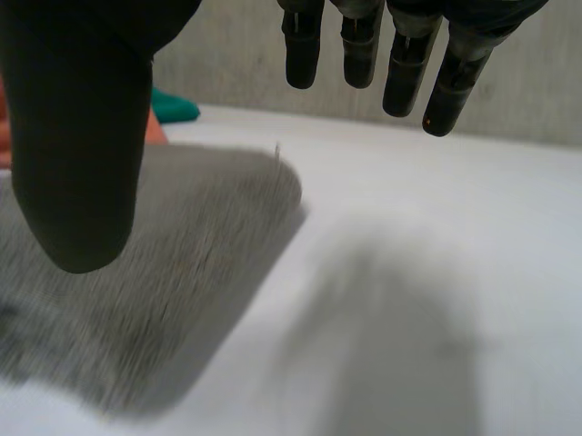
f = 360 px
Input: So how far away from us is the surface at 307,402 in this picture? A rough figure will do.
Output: 153mm.
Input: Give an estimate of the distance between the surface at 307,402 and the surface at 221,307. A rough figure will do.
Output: 75mm.
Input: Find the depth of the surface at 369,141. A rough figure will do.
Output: 545mm.
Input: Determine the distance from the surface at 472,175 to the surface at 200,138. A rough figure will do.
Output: 369mm.
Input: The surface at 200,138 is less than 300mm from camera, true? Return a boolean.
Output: False
